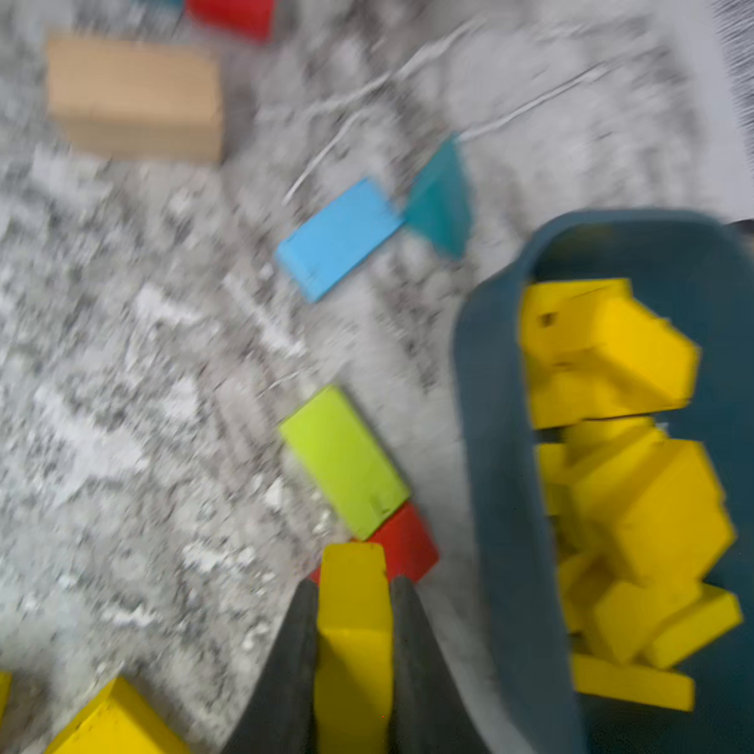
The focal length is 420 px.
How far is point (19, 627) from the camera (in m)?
0.156
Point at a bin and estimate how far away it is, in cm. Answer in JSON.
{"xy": [499, 457], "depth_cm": 18.0}
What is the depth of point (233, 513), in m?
0.183
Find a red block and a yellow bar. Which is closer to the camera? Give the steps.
Red block: at (411, 542), depth ≈ 19.2 cm
Yellow bar: at (352, 643), depth ≈ 7.2 cm
Comparison: 7.2 < 19.2
Answer: yellow bar
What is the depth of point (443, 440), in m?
0.220
